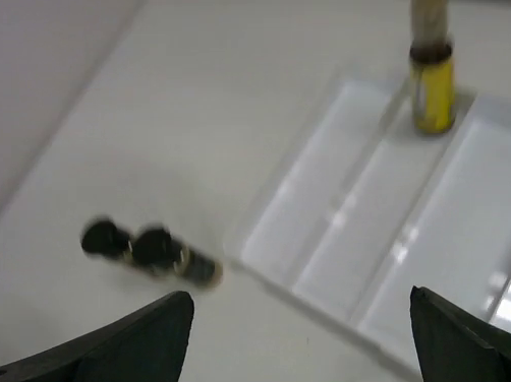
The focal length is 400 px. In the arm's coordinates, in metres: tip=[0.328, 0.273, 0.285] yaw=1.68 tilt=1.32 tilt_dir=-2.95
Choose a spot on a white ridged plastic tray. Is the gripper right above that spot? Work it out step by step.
White ridged plastic tray: at (506, 212)
Going straight down, the gripper lands at: (389, 377)
Error right in the image ≈ 0.124 m
Error up in the image ≈ 0.142 m
Image right, in the arm's axes = (cos(yaw), sin(yaw)) = (cos(1.68), sin(1.68)) = (-0.109, 0.994)
Image up, in the arm's axes = (-sin(yaw), cos(yaw)) = (-0.994, -0.109)
Move = error right × image right + error up × image up = 0.124 × (-0.109, 0.994) + 0.142 × (-0.994, -0.109) = (-0.155, 0.108) m
Goal = tip + move = (0.328, 0.273) + (-0.155, 0.108) = (0.173, 0.381) m
Length of the move = √((-0.155)² + 0.108²) = 0.189 m
Lined up (within 0.02 m)? 0.189 ≥ 0.02, so no
